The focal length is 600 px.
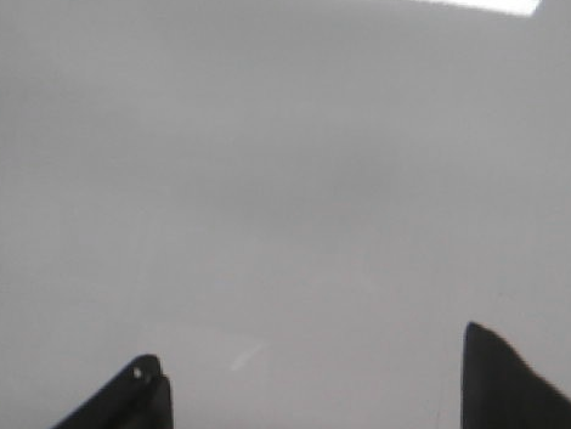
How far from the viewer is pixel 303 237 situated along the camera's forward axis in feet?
1.14

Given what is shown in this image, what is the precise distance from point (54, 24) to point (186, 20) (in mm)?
72

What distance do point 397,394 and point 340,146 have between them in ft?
0.53

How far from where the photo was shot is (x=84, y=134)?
1.139ft

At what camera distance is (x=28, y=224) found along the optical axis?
1.204 ft

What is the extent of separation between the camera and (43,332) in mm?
387

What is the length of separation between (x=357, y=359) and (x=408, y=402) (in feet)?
0.15

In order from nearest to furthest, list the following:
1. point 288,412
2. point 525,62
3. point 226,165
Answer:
1. point 525,62
2. point 226,165
3. point 288,412

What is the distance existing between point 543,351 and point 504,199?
0.10 m

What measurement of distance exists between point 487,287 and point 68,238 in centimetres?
25.1

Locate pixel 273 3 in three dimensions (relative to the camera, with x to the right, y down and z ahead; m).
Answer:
(-0.006, -0.109, 0.314)

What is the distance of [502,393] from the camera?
9.3 centimetres

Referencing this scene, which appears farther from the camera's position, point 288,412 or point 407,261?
point 288,412

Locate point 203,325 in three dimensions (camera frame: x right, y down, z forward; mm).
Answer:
(-51, 69, 372)

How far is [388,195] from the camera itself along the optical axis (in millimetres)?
336

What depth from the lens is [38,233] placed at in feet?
1.21

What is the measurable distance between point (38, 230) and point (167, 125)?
105mm

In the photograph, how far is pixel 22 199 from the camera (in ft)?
1.19

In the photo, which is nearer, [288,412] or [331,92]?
[331,92]

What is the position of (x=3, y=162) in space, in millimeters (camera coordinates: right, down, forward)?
(-164, -30, 358)

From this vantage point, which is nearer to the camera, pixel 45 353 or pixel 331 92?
pixel 331 92

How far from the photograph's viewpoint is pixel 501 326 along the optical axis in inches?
13.80

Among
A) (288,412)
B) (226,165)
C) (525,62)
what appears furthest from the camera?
(288,412)
